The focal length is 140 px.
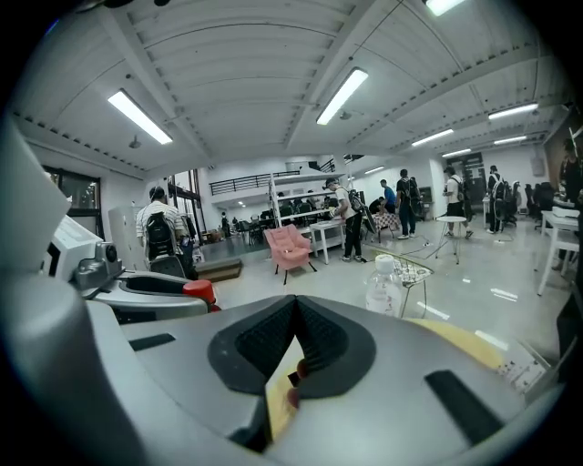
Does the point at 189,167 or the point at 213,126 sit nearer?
the point at 213,126

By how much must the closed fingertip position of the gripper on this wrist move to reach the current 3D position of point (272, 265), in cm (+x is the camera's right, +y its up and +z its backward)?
(-48.5, -77.2, -294.5)

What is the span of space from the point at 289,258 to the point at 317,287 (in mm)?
622

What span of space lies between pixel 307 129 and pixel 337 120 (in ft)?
2.325

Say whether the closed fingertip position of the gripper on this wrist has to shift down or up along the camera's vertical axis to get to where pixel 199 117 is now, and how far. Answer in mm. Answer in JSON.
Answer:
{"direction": "up", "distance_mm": 1899}

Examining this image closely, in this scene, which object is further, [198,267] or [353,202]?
[198,267]

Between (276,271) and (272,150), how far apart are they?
2.992m

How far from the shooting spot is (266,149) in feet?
10.698

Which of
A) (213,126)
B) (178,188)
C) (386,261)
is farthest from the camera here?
(178,188)

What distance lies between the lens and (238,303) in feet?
5.837

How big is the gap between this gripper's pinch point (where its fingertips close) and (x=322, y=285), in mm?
2033

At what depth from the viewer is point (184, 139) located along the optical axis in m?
2.050

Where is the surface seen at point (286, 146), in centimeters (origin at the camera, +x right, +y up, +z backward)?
(-20.1, 209.1, -315.4)

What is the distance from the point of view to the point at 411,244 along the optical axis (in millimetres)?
2535

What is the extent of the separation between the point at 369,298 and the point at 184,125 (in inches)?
114.07

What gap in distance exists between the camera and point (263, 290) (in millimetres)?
2052

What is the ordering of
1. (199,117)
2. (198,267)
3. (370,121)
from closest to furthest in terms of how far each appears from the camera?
1. (199,117)
2. (370,121)
3. (198,267)

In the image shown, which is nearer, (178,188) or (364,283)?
(364,283)

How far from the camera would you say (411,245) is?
2491 mm

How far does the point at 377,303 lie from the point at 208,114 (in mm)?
2899

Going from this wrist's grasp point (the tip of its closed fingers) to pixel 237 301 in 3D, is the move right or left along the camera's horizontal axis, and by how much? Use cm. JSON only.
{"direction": "left", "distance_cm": 84.5}

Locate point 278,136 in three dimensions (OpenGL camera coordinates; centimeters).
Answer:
(-38.2, 220.3, -288.4)

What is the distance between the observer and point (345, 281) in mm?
1900

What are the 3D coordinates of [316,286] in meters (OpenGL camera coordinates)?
(0.328, -0.852, -1.949)

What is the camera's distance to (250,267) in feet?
10.285

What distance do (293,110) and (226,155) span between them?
1.996 m

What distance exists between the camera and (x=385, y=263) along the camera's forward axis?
0.632ft
